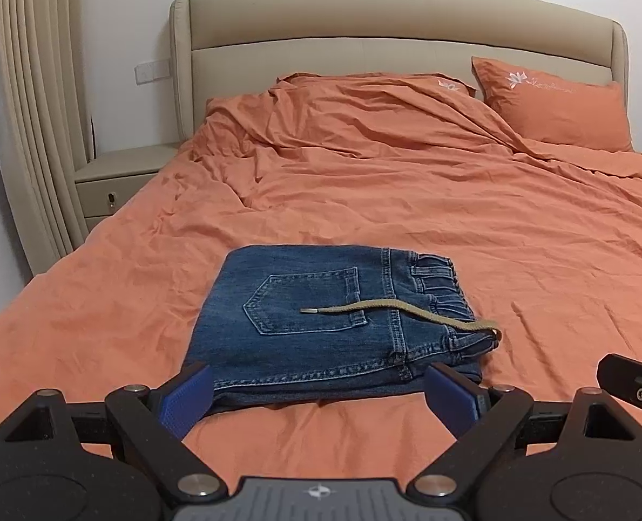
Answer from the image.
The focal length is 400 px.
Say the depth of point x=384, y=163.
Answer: 100.8 cm
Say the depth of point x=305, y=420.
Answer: 35.9 cm
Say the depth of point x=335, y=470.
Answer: 30.7 cm
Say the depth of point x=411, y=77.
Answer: 131.3 cm
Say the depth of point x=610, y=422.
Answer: 7.4 cm
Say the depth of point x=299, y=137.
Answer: 114.0 cm
